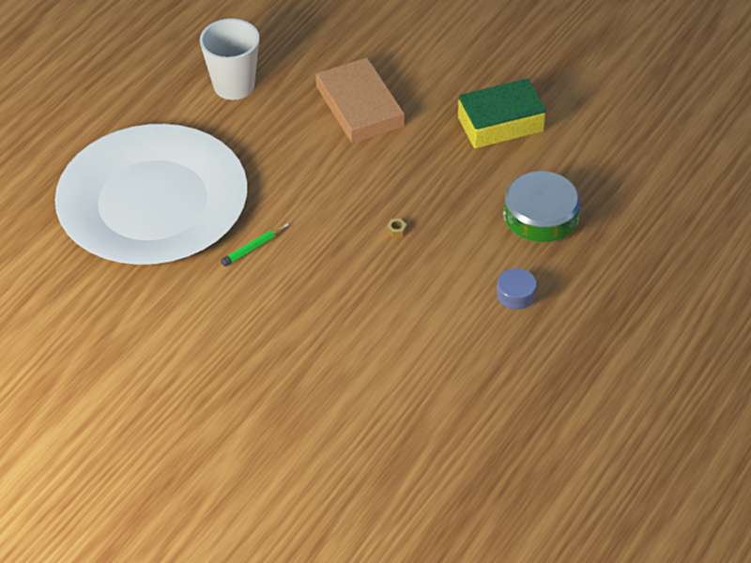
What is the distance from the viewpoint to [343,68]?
6.870 ft

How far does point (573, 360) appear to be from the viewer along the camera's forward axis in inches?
72.16

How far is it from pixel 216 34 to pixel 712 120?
0.603 m

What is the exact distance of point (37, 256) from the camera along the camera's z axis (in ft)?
6.347

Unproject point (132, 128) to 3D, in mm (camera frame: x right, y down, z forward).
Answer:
(-286, -181, 2039)

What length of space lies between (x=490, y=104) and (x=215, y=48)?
0.341 m

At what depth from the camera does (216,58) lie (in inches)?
80.00

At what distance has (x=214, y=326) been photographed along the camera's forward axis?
1.868 meters

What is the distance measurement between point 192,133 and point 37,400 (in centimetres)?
39.9

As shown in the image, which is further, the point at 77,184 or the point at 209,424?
the point at 77,184

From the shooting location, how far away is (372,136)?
6.722ft

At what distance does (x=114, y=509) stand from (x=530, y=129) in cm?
68.1

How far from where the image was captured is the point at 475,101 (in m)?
2.033

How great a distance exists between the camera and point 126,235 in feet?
6.393

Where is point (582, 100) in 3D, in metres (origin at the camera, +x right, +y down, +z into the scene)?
(0.250, -0.218, 2.086)

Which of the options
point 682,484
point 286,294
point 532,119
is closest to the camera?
point 682,484
